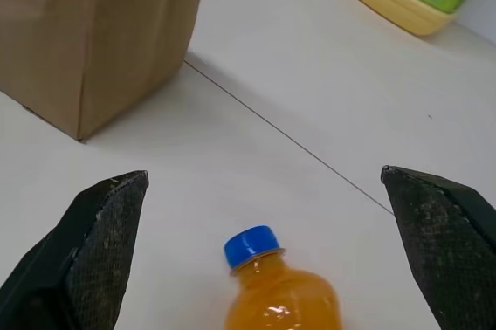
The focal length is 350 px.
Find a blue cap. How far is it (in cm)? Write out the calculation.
Position in the image: (257, 240)
Edges: (226, 255), (273, 234)
Apparent size = √((273 - 226)² + (255 - 234)²) = 51 px
True size ≈ 2.6 cm
Depth = focal length · true size / apparent size = 350 · 2.6 / 51 = 17.8 cm
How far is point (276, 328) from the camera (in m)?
0.14
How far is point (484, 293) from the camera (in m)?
0.06
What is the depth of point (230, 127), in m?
0.27
